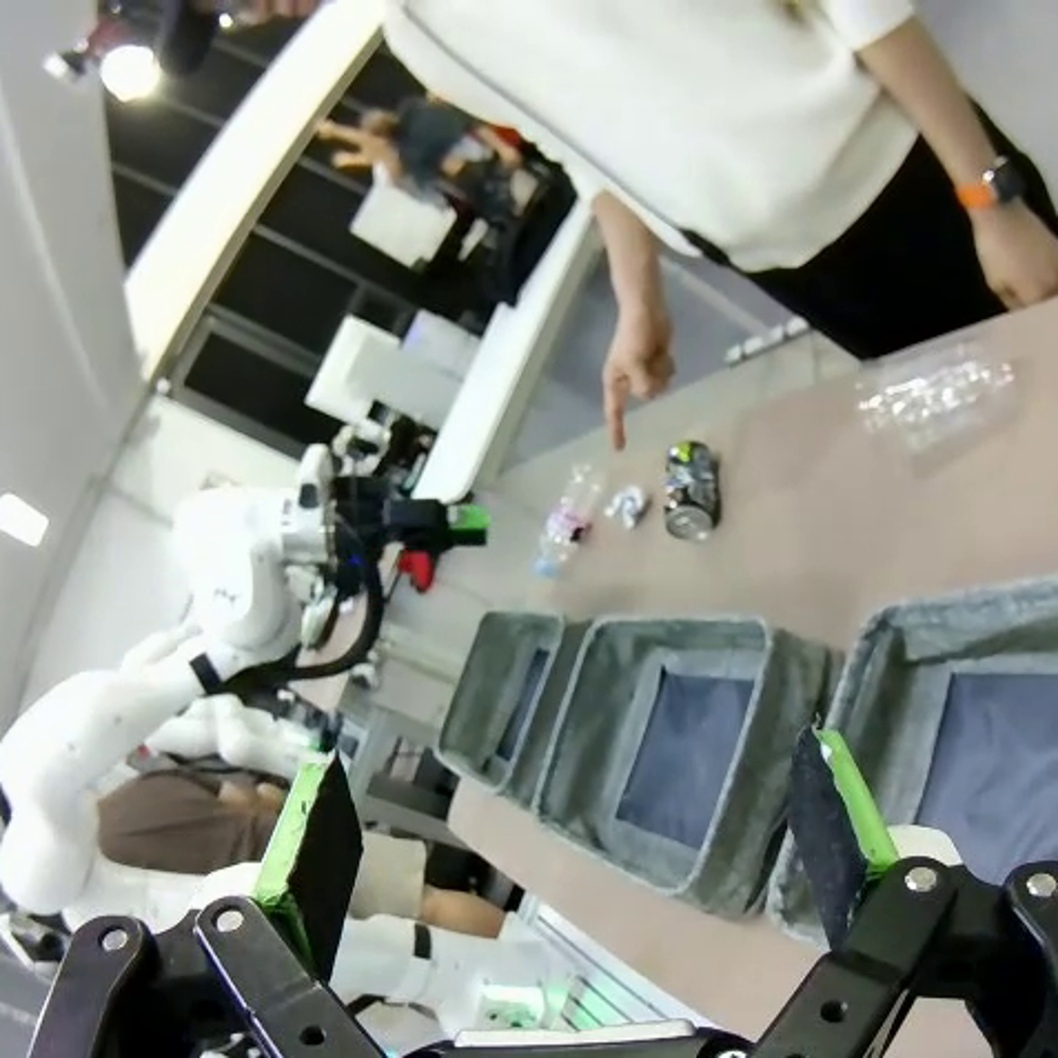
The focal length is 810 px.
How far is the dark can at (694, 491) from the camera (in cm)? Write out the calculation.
True size ≈ 6.1 cm
Edges: (664, 491), (719, 491)
Size in the image = 719 - 664 = 55 px
Depth = focal length * true size / size in the image = 810 * 6.1 / 55 = 89.8 cm
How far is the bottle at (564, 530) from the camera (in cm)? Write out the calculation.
True size ≈ 16.8 cm
Edges: (543, 574), (594, 471)
Size in the image = sqrt((594 - 543)^2 + (574 - 471)^2) = 115 px
Depth = focal length * true size / size in the image = 810 * 16.8 / 115 = 118.3 cm
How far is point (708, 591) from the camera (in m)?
0.822
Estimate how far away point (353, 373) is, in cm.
435.7
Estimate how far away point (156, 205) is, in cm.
458.7
